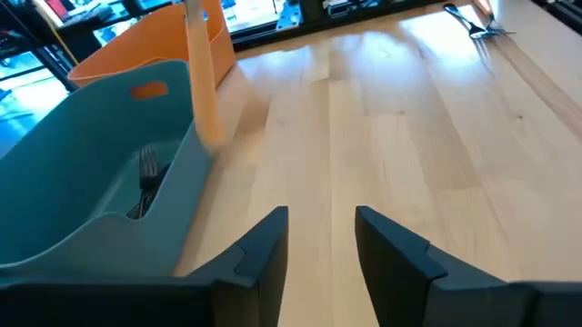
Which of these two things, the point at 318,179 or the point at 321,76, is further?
the point at 321,76

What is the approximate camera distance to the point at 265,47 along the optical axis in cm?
61.2

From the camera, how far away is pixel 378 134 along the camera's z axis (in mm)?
350

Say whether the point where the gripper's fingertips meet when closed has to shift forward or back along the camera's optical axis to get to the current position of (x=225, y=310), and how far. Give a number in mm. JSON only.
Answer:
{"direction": "back", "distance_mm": 70}

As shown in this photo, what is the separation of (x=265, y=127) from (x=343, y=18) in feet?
1.036

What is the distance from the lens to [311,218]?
0.296 metres

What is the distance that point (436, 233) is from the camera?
9.87 inches

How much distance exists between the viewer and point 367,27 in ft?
1.809

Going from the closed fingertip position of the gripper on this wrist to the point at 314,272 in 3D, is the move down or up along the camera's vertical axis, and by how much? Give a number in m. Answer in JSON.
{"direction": "down", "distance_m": 0.073}

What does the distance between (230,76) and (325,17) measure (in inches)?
8.82

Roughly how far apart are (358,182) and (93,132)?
36.0 cm

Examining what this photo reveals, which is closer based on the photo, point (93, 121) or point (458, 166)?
point (458, 166)

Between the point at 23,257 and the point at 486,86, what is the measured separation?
0.551 metres

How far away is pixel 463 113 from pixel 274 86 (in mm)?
286

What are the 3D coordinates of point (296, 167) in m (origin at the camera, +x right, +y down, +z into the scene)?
(0.004, 0.001, 0.350)

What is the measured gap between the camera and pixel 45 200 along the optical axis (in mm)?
331

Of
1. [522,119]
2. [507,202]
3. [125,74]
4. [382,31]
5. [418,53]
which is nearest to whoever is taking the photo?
[507,202]

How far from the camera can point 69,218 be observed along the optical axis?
0.353 meters

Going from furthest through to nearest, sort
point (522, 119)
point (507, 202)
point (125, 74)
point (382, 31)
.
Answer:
point (382, 31)
point (125, 74)
point (522, 119)
point (507, 202)

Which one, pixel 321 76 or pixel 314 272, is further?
pixel 321 76

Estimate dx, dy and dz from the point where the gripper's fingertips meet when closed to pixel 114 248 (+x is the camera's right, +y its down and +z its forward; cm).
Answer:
(-14.7, 4.3, 11.3)

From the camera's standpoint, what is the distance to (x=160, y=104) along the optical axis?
16.18 inches

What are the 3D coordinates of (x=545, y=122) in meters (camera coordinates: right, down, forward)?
(0.258, -0.046, 0.299)

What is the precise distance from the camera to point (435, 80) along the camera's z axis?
0.393 metres

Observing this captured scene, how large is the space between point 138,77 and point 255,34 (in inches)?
12.77

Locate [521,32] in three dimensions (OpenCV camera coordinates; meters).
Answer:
(0.324, -0.191, 0.413)

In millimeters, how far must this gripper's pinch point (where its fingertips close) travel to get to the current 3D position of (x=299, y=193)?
213
